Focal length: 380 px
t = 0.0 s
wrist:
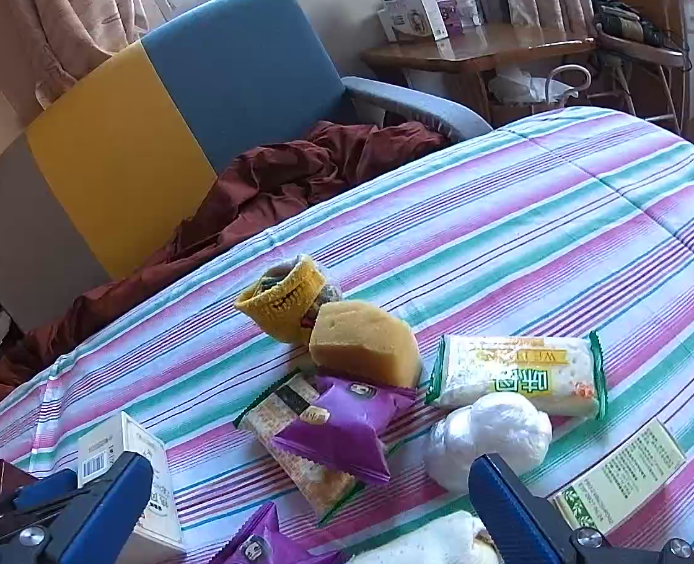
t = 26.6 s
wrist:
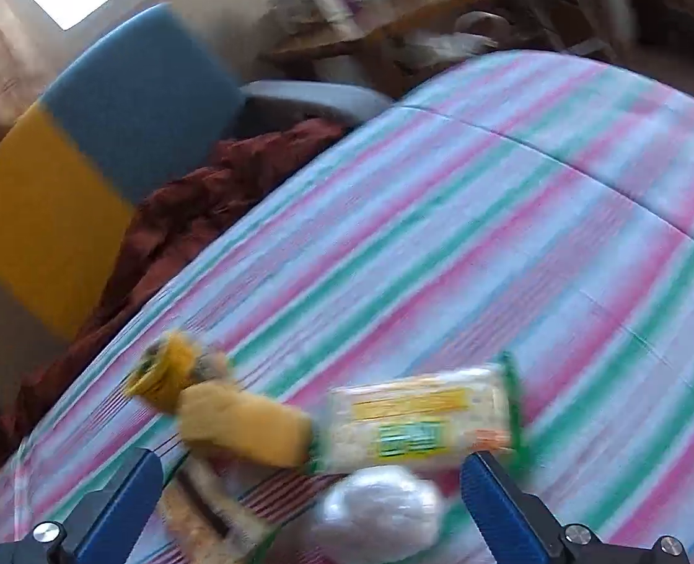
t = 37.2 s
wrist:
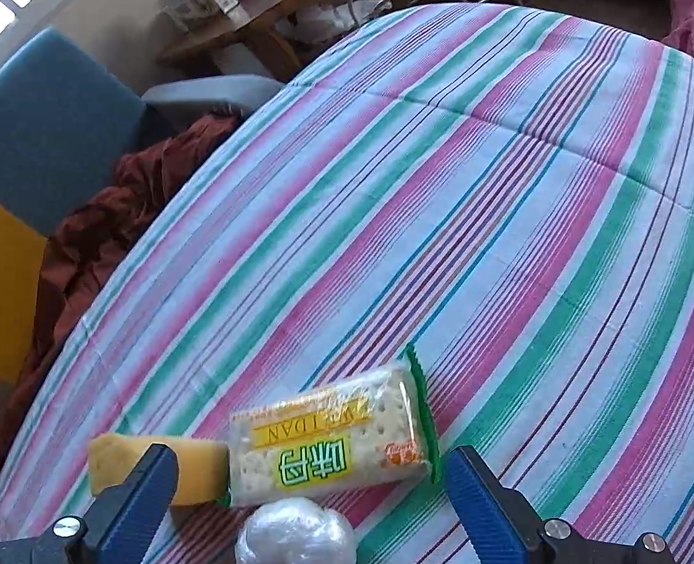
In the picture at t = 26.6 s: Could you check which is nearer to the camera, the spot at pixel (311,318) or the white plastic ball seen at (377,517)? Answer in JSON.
{"estimate": "white plastic ball seen at (377,517)"}

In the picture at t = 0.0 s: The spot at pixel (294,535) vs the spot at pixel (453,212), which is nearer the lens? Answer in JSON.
{"estimate": "spot at pixel (294,535)"}

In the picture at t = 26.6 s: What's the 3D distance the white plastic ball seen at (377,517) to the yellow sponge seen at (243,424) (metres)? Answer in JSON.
{"estimate_m": 0.072}

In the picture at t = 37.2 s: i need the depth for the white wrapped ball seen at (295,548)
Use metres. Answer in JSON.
{"estimate_m": 0.112}

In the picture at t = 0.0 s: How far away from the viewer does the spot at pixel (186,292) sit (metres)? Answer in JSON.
{"estimate_m": 0.396}

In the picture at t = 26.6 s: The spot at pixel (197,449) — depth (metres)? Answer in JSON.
{"estimate_m": 0.172}

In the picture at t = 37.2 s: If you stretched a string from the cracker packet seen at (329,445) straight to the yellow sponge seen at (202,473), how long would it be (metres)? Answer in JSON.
{"estimate_m": 0.070}

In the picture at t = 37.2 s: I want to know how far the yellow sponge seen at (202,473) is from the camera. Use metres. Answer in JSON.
{"estimate_m": 0.161}

